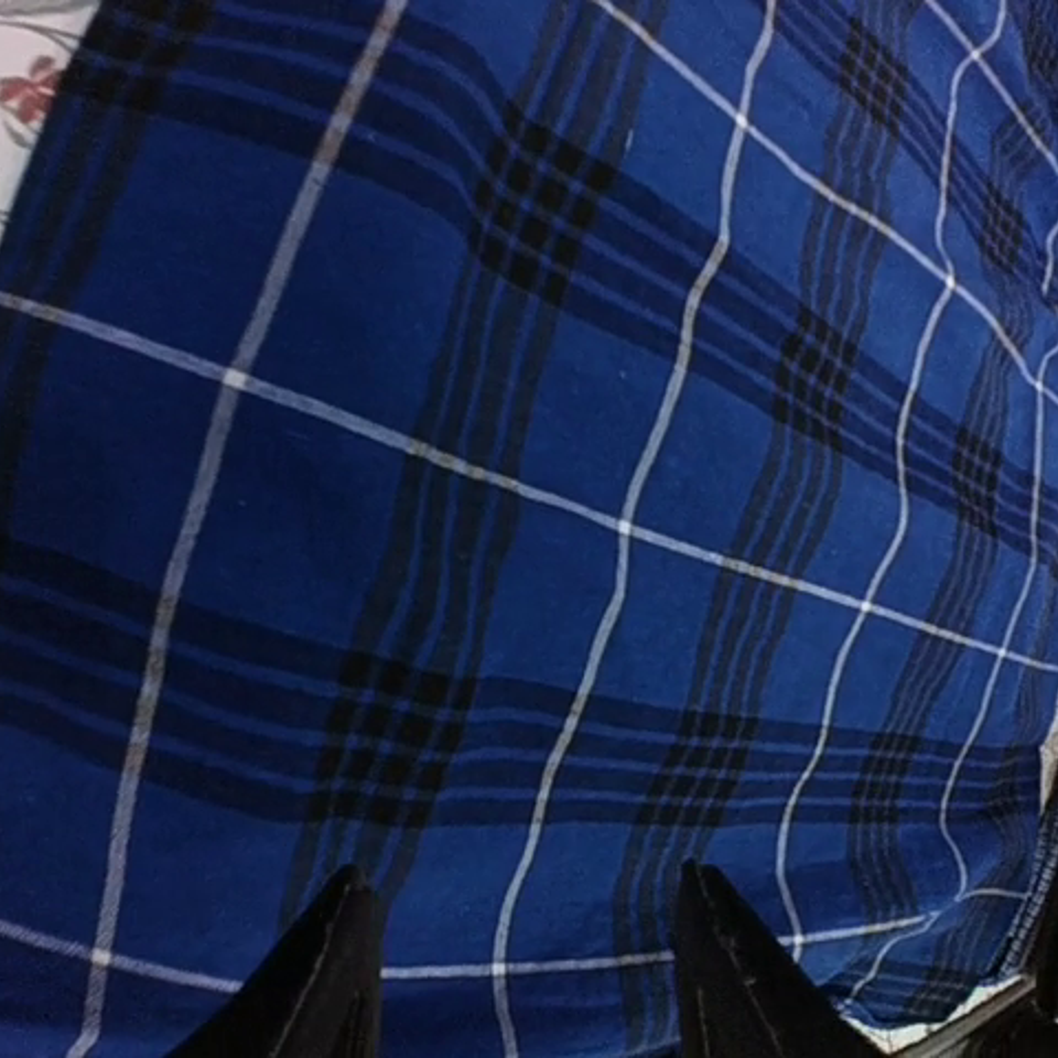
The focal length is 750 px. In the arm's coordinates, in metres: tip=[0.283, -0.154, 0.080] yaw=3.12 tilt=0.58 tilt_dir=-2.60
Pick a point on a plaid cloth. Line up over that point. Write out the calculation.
Plaid cloth: at (521, 463)
Spot straight below the gripper: (365, 716)
Offset right in the image ≈ 0.040 m
Offset up in the image ≈ 0.052 m
Image right, in the arm's axes = (cos(yaw), sin(yaw)) = (cos(3.12), sin(3.12)) = (-1.000, 0.022)
Image up, in the arm's axes = (-sin(yaw), cos(yaw)) = (-0.022, -1.000)
Move = offset right × image right + offset up × image up = 0.040 × (-1.000, 0.022) + 0.052 × (-0.022, -1.000) = (-0.041, -0.051) m
New position = tip + move = (0.283, -0.154) + (-0.041, -0.051) = (0.242, -0.205) m
Distance to move = √((-0.041)² + (-0.051)²) = 0.065 m
Lined up before moving (within 0.02 m)? 0.065 ≥ 0.02, so no
